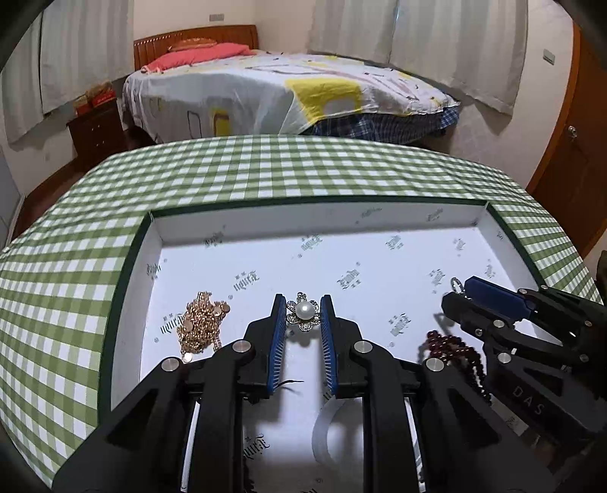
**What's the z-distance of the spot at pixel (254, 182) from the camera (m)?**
0.261

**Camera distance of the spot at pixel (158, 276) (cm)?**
15.1

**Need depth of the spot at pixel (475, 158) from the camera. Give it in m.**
1.229

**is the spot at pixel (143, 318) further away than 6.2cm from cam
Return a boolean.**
True

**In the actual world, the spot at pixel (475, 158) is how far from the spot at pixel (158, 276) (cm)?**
181.1

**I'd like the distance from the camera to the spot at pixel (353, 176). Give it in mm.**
285

